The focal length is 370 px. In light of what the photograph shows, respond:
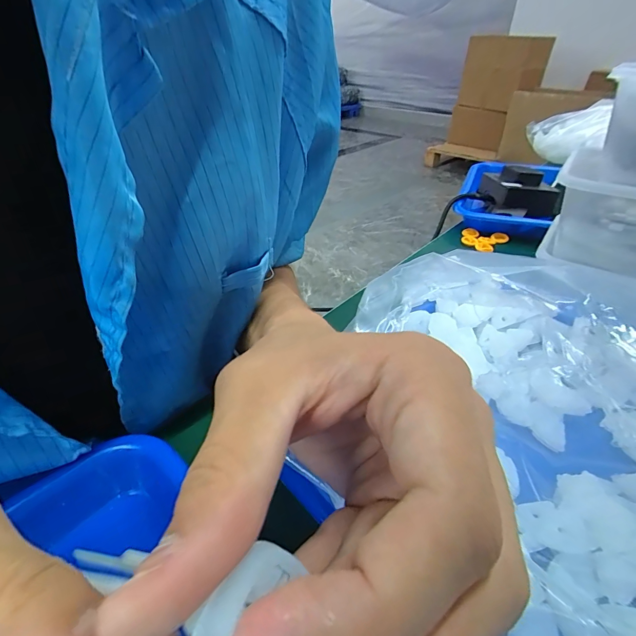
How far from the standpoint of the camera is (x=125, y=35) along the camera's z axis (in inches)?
5.04

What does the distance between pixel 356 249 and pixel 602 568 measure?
1755mm

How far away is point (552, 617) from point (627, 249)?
0.227 metres

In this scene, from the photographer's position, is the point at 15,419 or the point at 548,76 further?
the point at 548,76

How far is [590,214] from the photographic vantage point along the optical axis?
0.254 metres

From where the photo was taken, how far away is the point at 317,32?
0.197 m

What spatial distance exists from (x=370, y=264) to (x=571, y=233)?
150.5cm

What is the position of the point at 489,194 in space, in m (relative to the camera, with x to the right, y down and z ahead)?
(0.227, -0.163, 0.495)

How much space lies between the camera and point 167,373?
0.210m

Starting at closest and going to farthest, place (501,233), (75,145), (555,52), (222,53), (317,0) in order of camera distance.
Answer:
(75,145), (222,53), (317,0), (501,233), (555,52)

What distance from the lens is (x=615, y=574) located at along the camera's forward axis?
157mm

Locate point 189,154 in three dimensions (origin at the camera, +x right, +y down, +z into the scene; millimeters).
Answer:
(-57, -73, 167)

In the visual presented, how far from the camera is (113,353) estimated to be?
0.551 ft

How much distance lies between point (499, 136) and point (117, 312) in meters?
2.616

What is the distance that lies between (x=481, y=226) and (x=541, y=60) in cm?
214.8

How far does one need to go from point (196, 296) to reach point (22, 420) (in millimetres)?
90

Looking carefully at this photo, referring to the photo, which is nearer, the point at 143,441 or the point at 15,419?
the point at 15,419

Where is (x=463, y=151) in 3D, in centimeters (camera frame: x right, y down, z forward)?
(99.3, -113.6, 254.9)

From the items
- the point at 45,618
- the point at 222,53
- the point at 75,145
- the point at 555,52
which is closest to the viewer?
the point at 45,618

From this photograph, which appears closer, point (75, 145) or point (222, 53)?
point (75, 145)

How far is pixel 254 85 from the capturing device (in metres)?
0.172

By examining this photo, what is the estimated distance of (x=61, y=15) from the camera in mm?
106

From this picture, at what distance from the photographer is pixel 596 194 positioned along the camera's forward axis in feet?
0.772
